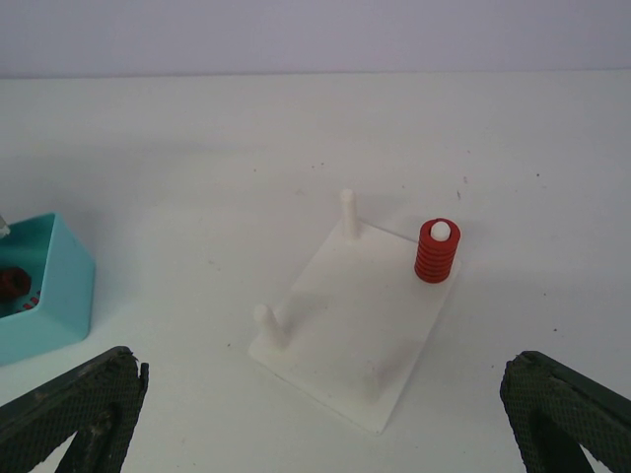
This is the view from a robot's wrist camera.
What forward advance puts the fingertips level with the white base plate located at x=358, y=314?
About 193 mm
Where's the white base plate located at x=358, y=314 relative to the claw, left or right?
Right
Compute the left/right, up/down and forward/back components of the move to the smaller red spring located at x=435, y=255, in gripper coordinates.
Right: 92 mm, down: 74 mm, forward: 193 mm
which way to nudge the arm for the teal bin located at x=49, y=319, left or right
Left
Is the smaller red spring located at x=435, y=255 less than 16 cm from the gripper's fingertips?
No
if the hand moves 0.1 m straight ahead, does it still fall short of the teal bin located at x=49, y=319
Yes
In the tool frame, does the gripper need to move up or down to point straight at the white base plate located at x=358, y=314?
Down
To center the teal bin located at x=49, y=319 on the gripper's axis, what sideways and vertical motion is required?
Left: 222 mm, down: 129 mm
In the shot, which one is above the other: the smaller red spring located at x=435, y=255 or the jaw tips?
The smaller red spring located at x=435, y=255
